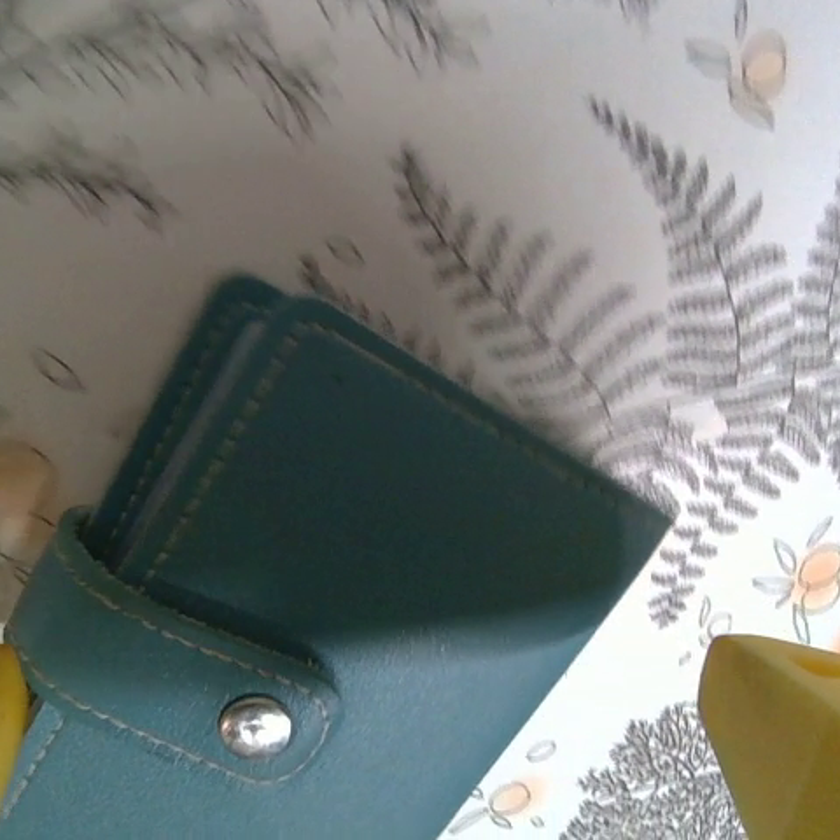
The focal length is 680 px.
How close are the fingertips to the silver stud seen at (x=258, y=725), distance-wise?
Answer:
1.6 cm
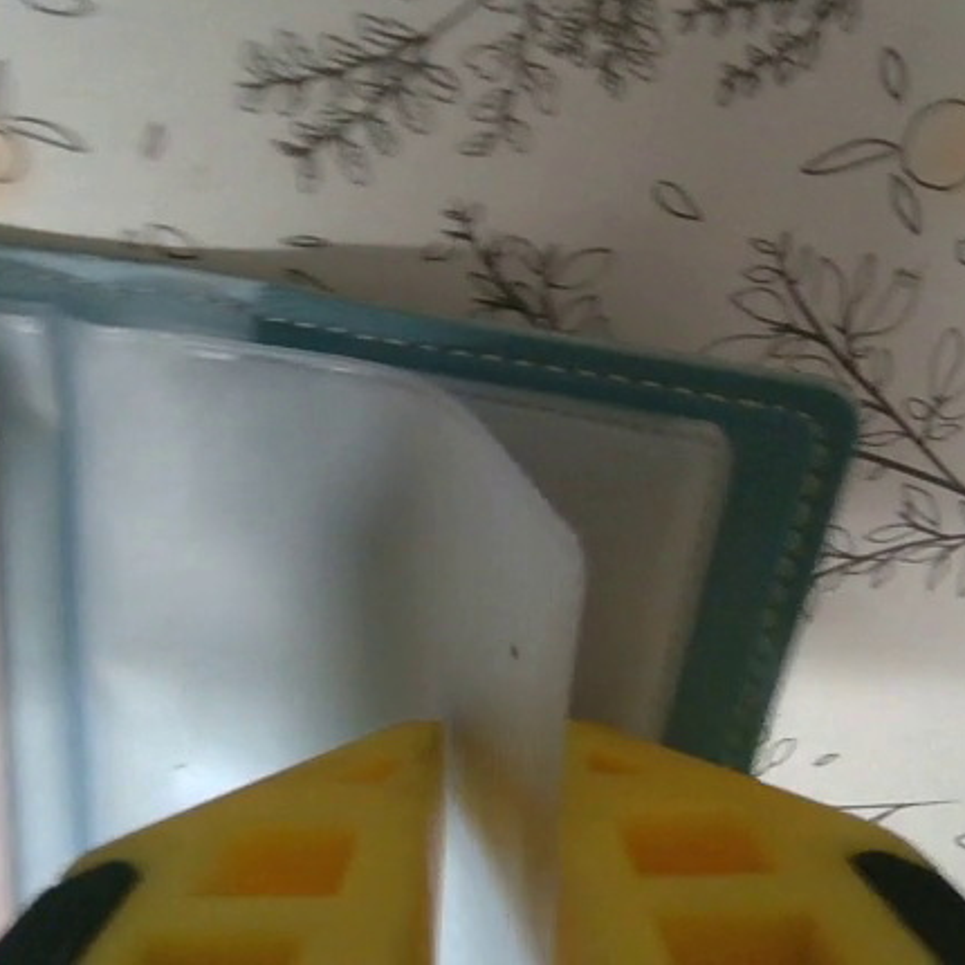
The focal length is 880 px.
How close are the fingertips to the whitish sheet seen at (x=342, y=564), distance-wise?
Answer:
2.6 cm
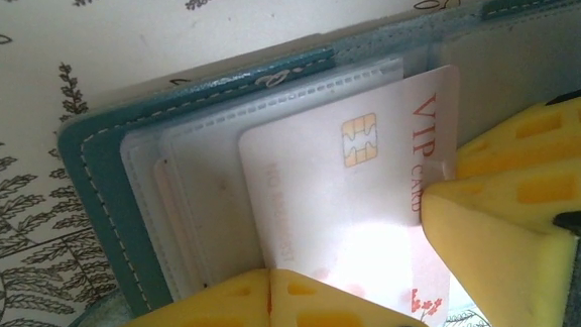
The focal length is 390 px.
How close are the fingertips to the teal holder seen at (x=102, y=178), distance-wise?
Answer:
4.6 cm
